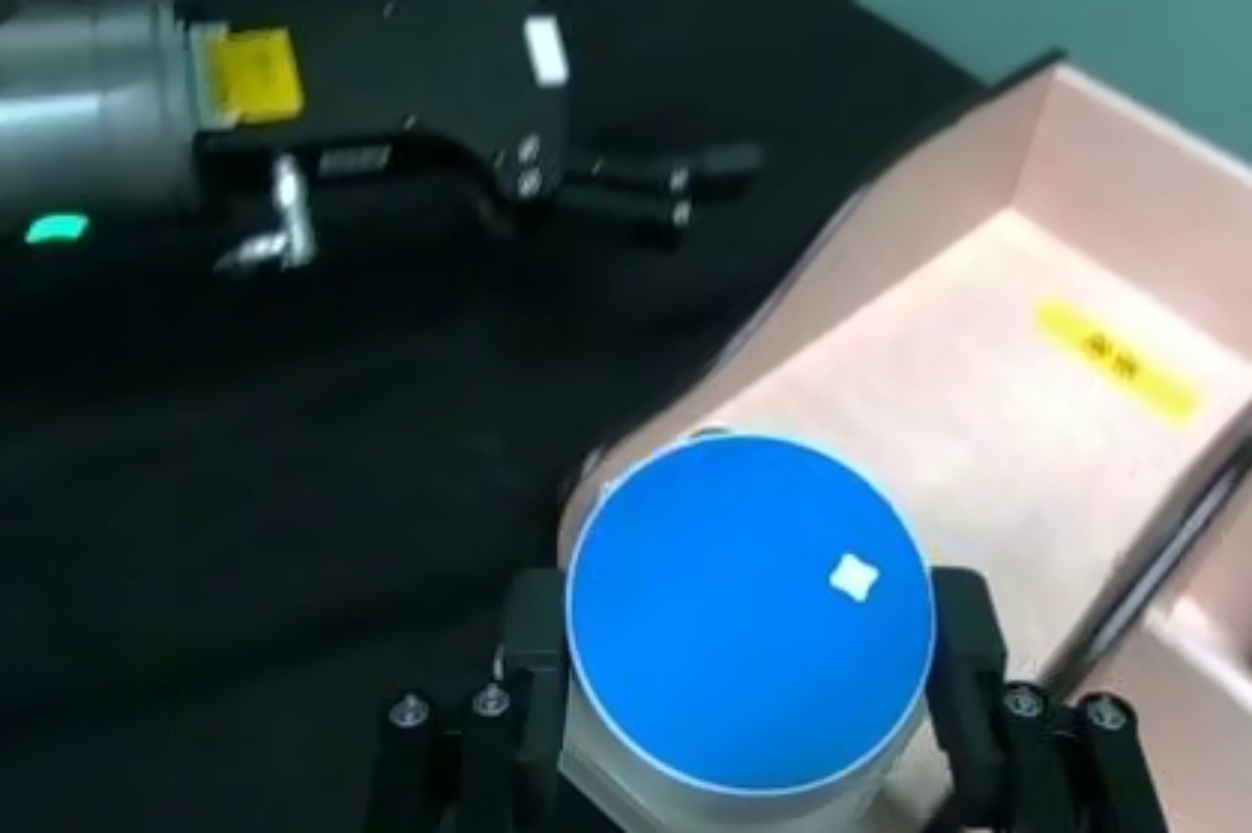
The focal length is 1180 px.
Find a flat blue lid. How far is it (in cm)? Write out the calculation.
Pixel: (750, 615)
Opposite edges: (567, 614), (933, 614)
Size in the image = 933 − 567 = 366 px
Real size ≈ 4.6 cm
Distance = focal length × real size / size in the image = 1180 × 4.6 / 366 = 14.8 cm
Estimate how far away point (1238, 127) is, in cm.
49.7
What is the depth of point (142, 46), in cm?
28.0
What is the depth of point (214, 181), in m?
0.30
